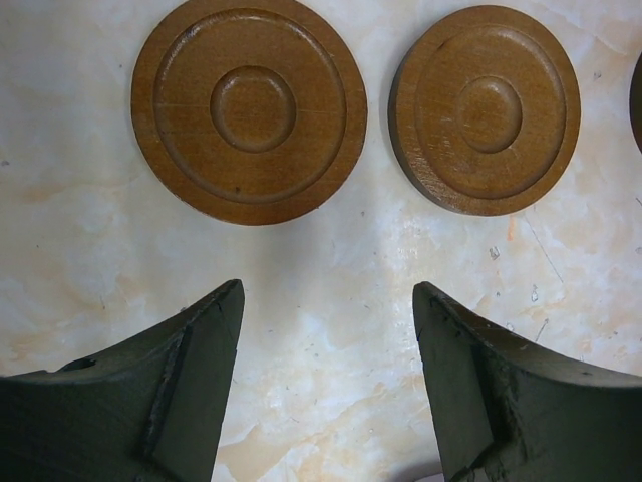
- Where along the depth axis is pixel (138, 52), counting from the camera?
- The depth is 18.1 centimeters.
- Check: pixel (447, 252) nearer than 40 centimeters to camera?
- Yes.
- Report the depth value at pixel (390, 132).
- That's 20.7 centimeters.
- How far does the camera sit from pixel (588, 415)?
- Close to 4.9 centimeters.
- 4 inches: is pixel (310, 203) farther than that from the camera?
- Yes.
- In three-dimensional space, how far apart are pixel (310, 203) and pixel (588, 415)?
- 15.5 centimeters
